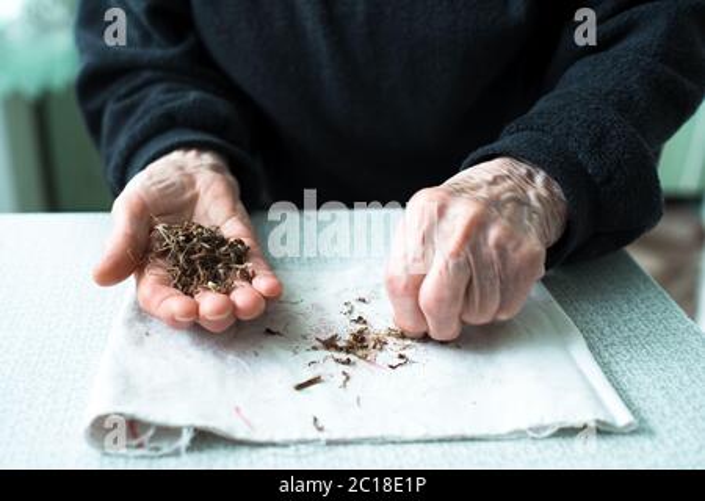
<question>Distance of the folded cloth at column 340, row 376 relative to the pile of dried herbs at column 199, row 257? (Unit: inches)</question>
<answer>6.1 inches</answer>
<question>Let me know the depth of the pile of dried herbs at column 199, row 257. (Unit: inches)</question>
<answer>34.6 inches</answer>
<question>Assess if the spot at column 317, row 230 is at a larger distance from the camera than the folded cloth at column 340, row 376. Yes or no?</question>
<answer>Yes</answer>
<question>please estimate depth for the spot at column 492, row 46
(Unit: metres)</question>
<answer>1.033 metres</answer>
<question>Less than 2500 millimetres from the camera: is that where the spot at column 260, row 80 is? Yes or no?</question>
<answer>Yes</answer>
